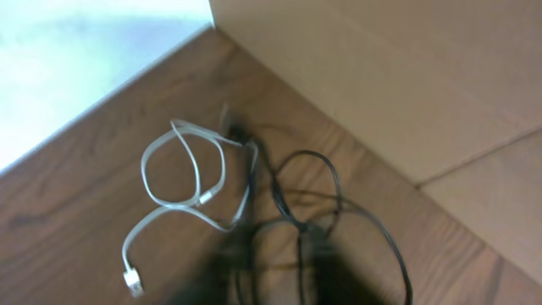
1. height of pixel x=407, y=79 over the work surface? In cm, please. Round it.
around 14cm
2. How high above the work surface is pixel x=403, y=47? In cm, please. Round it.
around 17cm
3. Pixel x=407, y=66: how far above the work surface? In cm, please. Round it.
around 16cm
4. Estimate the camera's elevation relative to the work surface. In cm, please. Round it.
around 36cm
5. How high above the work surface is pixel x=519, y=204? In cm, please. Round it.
around 9cm
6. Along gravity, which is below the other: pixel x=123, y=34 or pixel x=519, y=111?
pixel x=123, y=34
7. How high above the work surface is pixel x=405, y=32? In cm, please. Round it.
around 19cm
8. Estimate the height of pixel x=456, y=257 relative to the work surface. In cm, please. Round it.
around 0cm
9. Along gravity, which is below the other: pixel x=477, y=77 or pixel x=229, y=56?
pixel x=229, y=56
